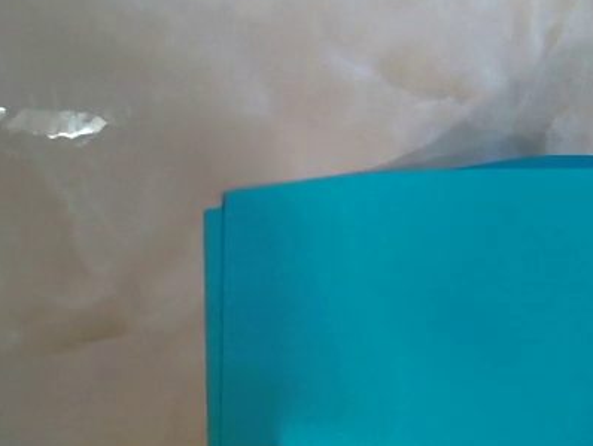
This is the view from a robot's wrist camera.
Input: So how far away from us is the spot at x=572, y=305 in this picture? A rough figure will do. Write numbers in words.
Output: Ten centimetres
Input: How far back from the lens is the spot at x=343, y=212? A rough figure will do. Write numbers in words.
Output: Eight centimetres
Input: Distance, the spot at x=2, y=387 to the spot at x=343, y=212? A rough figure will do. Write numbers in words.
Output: Five centimetres
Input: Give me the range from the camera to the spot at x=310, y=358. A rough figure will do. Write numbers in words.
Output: Eight centimetres
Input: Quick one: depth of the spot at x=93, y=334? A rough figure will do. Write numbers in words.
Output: Six centimetres
